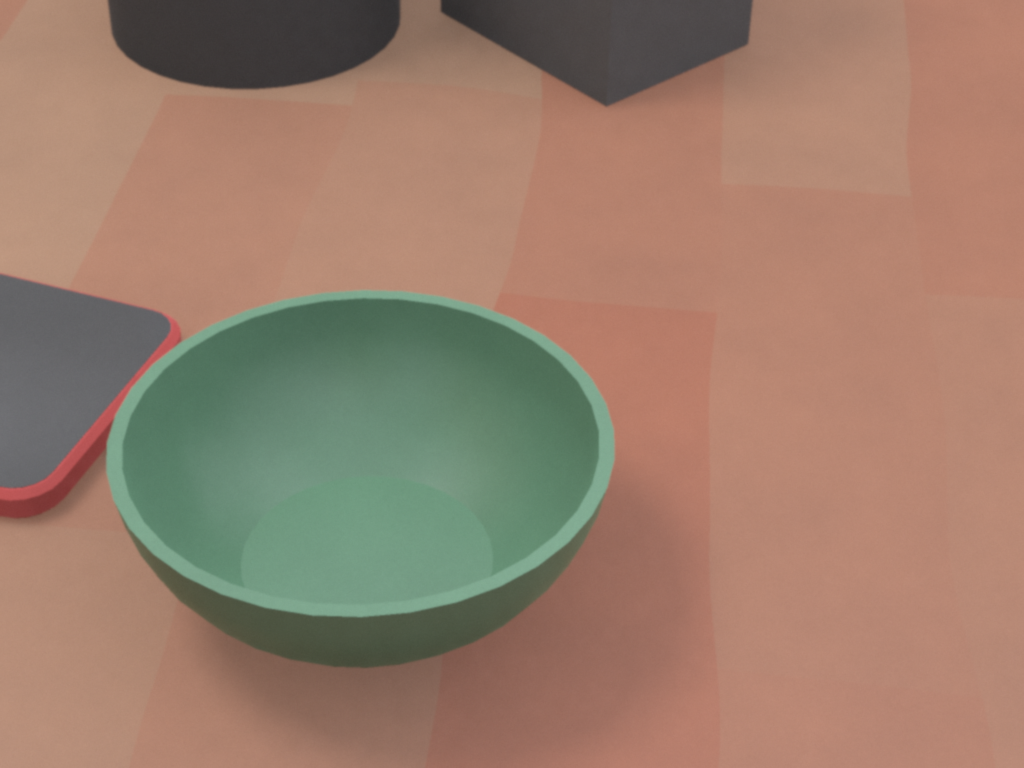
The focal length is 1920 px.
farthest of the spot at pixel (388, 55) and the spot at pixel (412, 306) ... The spot at pixel (388, 55)
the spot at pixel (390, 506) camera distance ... 408 millimeters
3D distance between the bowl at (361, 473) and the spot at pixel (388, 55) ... 195 millimeters
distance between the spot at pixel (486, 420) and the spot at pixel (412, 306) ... 29 millimeters
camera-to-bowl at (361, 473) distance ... 416 millimeters
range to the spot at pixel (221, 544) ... 394 millimeters
